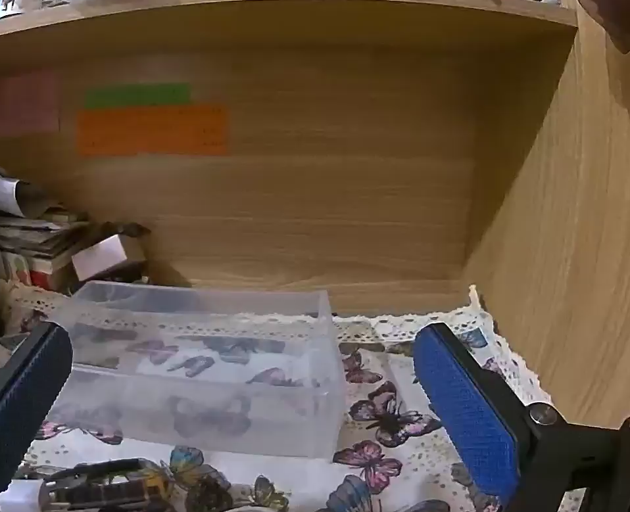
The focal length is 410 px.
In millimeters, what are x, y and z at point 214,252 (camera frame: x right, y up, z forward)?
(-128, 4, 512)

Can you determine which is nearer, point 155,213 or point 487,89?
point 487,89

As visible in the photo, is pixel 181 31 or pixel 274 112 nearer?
pixel 181 31

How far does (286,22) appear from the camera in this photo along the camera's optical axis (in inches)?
11.90

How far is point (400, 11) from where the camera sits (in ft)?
0.864

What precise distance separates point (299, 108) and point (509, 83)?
0.246 m

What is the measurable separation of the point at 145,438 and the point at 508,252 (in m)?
0.387

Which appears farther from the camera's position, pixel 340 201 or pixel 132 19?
pixel 340 201

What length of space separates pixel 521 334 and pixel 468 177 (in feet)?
0.719

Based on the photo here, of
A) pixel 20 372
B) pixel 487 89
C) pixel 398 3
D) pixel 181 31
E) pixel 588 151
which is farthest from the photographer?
pixel 487 89

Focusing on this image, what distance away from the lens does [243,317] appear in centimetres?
45.9

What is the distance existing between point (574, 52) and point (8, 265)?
2.045 feet

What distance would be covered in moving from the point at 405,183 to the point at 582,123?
254 millimetres

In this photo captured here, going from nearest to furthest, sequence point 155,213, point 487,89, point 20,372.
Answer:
point 20,372 < point 487,89 < point 155,213

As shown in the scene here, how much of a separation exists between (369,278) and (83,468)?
15.77 inches

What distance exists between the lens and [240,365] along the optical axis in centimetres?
40.1

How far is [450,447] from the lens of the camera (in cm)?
29.8

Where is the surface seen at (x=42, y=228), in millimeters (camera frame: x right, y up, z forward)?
(-308, 26, 387)

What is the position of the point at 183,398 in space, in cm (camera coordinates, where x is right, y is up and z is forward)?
(-8.8, -10.2, 26.2)

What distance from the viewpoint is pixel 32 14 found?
0.214 metres

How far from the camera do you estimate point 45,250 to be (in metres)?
0.389

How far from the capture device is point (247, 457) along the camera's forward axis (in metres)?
0.284

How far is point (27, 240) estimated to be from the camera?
1.223 ft
